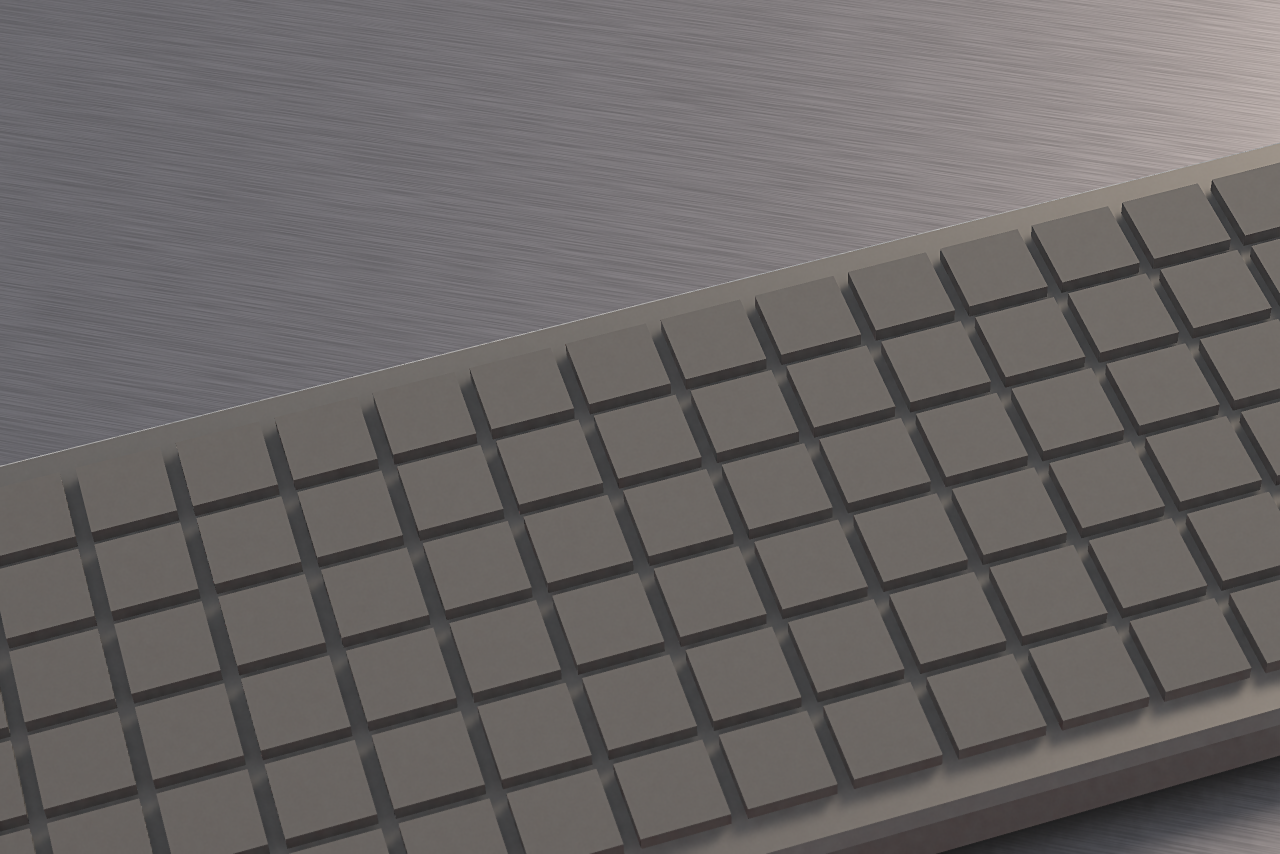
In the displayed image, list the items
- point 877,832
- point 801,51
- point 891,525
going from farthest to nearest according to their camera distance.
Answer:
point 801,51, point 891,525, point 877,832

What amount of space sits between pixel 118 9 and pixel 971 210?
0.194 metres

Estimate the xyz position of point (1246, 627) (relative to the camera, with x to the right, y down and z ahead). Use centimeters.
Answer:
(10.7, 3.5, 56.0)

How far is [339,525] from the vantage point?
582 millimetres

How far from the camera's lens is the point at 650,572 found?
1.889 feet

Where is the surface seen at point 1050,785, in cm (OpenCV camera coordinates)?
(7.0, 6.1, 54.5)

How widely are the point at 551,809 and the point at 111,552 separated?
0.326ft

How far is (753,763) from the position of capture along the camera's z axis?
1.787ft

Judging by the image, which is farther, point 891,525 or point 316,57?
point 316,57

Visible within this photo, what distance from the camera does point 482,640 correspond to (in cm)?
56.4

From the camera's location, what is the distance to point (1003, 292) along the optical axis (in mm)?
612

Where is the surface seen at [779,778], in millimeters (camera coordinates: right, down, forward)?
(24, 60, 542)

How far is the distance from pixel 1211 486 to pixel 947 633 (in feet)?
0.194

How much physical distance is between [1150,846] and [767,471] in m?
0.098

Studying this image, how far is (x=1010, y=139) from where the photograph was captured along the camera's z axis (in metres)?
0.662

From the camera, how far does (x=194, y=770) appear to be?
21.61 inches

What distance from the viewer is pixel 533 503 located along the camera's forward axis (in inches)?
23.00

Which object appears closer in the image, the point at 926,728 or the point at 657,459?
the point at 926,728

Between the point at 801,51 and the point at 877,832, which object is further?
the point at 801,51

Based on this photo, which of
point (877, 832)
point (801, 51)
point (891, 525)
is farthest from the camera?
point (801, 51)

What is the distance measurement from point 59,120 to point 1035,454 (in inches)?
8.90

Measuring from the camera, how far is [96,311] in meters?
0.641

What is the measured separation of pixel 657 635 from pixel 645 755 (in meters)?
0.026
